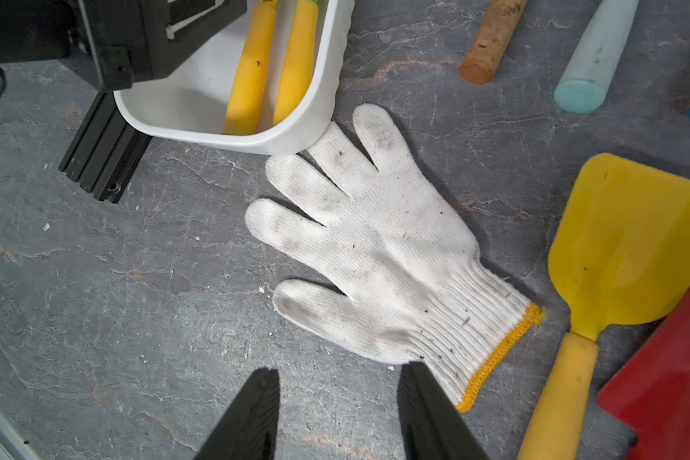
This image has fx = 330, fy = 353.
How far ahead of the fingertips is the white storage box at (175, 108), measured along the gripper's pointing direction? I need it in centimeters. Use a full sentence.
Counting only the direction the gripper points, the white storage box at (175, 108) is ahead of the jaw tips by 22.6 cm.

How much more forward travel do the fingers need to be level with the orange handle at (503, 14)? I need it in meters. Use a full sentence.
Ignoring sideways offset, the orange handle at (503, 14) is ahead of the fingertips along the gripper's axis by 0.188 m.

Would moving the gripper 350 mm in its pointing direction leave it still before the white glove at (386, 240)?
no

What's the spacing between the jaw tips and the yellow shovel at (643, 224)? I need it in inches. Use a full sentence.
The distance separating the yellow shovel at (643, 224) from the fingertips is 8.5 in.

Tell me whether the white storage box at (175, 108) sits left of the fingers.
yes

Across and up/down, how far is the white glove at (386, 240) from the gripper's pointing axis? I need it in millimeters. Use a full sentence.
To center the white glove at (386, 240) on the tool axis, the gripper moves 33 mm right and 39 mm down.

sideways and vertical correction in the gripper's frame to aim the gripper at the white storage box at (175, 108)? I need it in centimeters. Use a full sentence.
The in-plane displacement from the gripper axis to the white storage box at (175, 108) amounts to 14.4 cm left and 3.1 cm up.

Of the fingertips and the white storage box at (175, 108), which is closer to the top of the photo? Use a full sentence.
The white storage box at (175, 108) is closer to the top edge than the fingertips.

